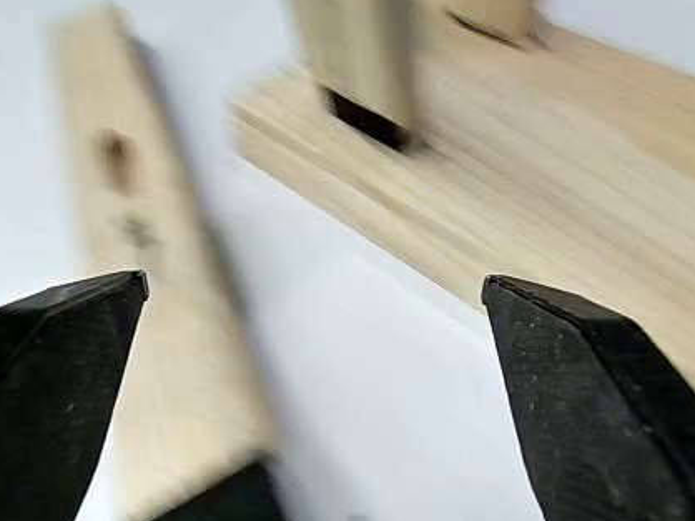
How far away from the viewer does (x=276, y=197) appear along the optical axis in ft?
0.625

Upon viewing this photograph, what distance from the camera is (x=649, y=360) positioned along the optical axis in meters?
0.064

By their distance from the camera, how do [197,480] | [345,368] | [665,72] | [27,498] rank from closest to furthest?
1. [27,498]
2. [197,480]
3. [345,368]
4. [665,72]

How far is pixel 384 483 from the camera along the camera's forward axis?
134 mm

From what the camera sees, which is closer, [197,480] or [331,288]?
[197,480]

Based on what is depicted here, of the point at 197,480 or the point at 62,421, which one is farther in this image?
the point at 197,480

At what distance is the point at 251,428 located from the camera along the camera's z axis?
4.69 inches

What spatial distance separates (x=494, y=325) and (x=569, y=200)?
3.35 inches

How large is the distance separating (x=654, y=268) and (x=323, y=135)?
11.1cm

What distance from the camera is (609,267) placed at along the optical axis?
0.149m

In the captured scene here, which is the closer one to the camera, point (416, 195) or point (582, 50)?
point (416, 195)

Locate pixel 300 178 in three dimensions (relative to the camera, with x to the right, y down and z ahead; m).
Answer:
(-0.018, -0.030, 0.186)

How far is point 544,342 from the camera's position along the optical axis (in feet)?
0.250

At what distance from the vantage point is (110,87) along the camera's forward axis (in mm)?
193

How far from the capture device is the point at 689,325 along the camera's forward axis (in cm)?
14.0

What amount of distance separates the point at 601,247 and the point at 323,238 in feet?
0.290

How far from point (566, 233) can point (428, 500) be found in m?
0.086

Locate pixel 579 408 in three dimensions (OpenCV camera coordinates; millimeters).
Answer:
(30, 19, 67)

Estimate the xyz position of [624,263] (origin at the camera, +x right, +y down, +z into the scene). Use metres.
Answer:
(0.080, 0.001, 0.150)

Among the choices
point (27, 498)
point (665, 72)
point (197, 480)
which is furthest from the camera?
point (665, 72)

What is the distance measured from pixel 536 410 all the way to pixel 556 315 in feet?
0.054

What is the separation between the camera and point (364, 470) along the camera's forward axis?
0.444 feet
